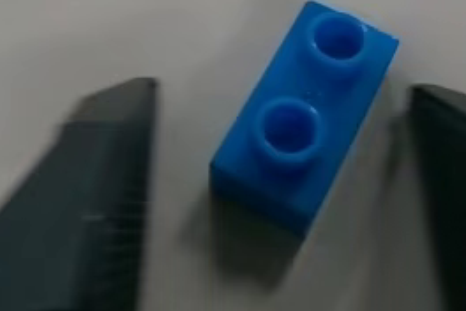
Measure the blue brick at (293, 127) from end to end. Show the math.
Physical size ≈ 3.0 cm
Edges: (253, 209), (350, 16)
Size in pixels = √((350 - 253)² + (209 - 16)²) = 216 px
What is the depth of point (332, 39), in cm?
10.1
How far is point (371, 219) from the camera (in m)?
0.096
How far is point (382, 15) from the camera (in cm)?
11.0
